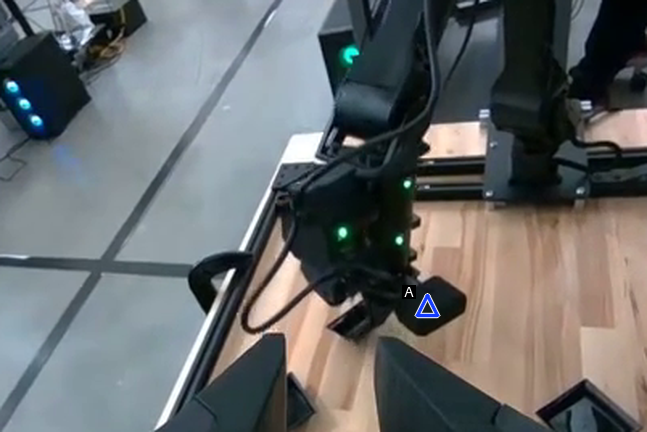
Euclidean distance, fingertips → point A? Point A is 37.9 cm away.
